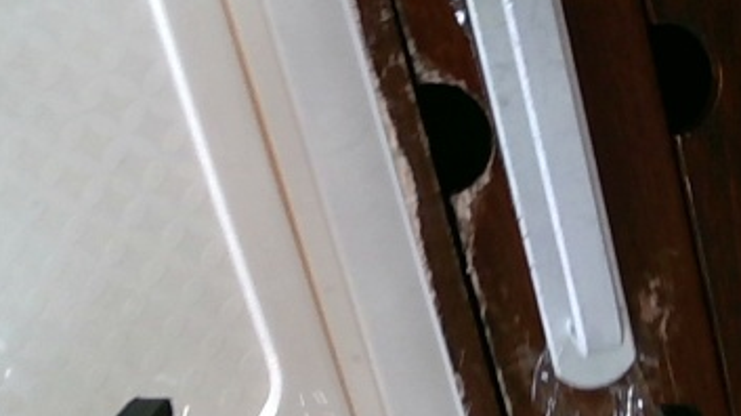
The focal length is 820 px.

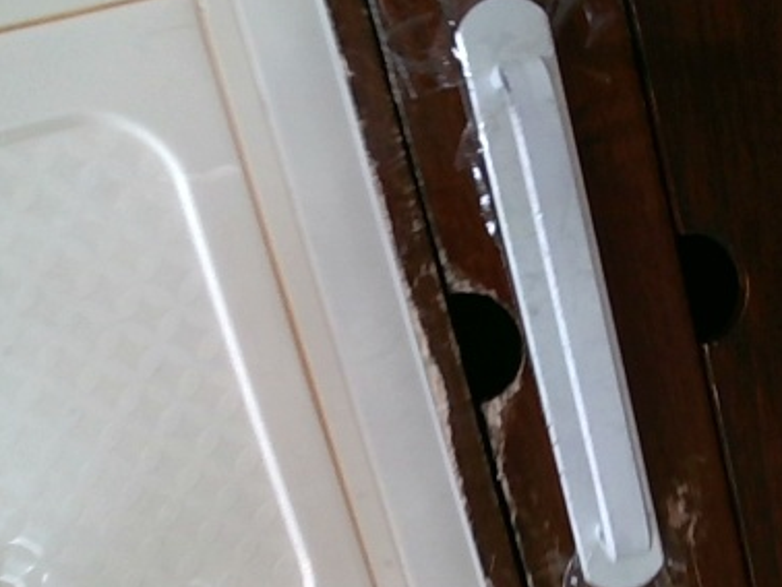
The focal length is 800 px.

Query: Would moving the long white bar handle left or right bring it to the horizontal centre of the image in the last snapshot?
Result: left
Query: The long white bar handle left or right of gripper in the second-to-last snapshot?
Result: right
